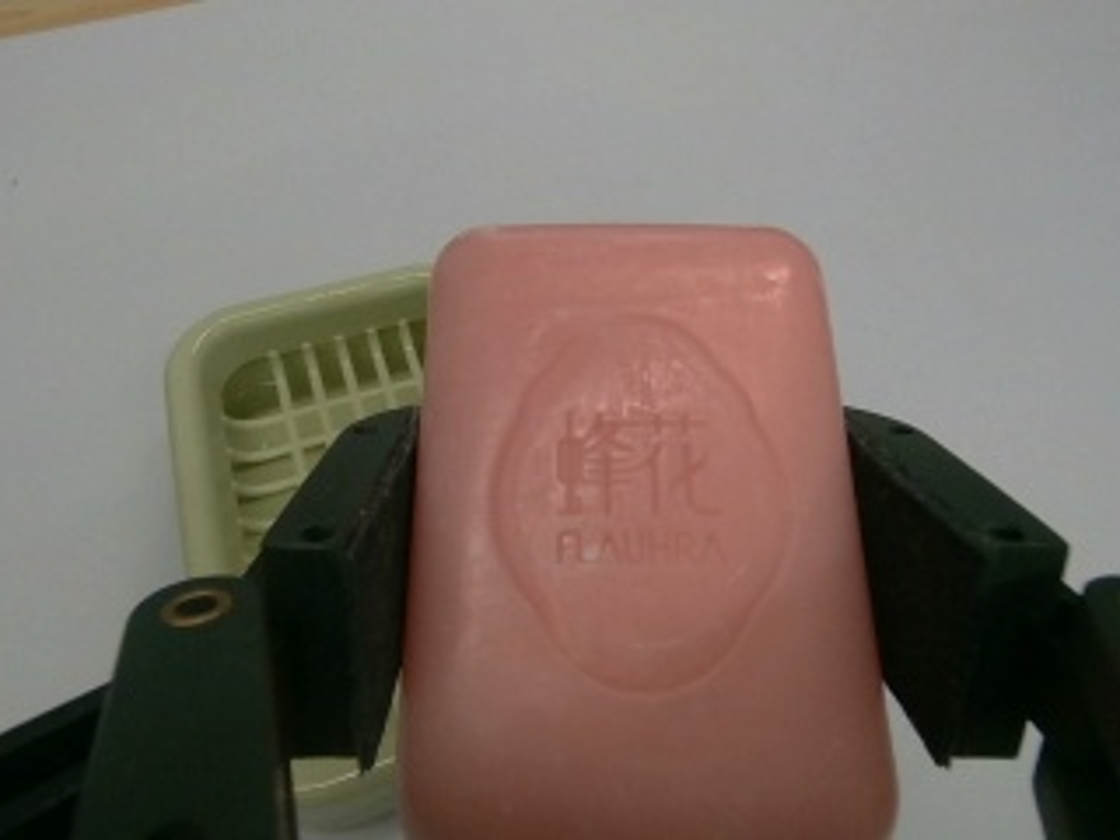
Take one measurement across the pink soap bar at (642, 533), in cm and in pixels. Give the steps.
Real size ≈ 4.5 cm
Edges: (418, 533), (855, 533)
Size in the image = 855 − 418 = 437 px
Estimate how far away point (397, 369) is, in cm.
20.7
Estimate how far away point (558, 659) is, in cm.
7.0
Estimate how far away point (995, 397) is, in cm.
23.1
